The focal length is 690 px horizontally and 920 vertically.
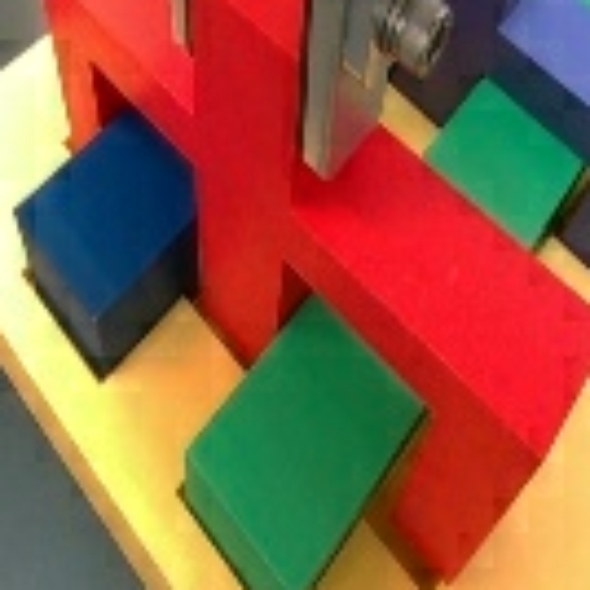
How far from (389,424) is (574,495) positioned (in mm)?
66

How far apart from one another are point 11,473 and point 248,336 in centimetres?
10.4

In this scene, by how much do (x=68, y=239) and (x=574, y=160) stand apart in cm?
15.4

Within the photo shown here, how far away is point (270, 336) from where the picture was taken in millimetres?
191

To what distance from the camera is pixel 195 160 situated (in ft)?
0.548

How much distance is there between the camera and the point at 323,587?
0.188m

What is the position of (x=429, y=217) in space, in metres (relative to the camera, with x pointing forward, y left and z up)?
(0.150, -0.029, 0.013)

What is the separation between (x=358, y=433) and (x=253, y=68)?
0.077m

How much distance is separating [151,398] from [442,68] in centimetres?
13.1

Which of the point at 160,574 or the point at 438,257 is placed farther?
the point at 160,574

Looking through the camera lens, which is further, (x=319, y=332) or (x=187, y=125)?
(x=319, y=332)

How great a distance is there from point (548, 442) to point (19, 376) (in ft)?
0.529

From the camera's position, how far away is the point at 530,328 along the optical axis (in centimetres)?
14.2

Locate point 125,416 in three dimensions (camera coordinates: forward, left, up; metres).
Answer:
(0.198, 0.049, -0.026)

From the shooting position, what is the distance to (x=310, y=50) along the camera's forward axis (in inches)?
4.61

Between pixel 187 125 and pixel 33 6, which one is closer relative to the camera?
pixel 187 125

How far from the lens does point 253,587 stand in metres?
0.178

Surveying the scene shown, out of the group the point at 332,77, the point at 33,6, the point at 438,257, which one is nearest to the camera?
the point at 332,77

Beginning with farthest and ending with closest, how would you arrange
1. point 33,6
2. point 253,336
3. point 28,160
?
1. point 33,6
2. point 28,160
3. point 253,336

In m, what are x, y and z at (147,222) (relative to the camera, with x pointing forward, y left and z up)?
(0.192, 0.042, 0.016)

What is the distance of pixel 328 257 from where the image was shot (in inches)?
5.78

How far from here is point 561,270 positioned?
0.238 meters

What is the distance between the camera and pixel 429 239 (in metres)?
0.148
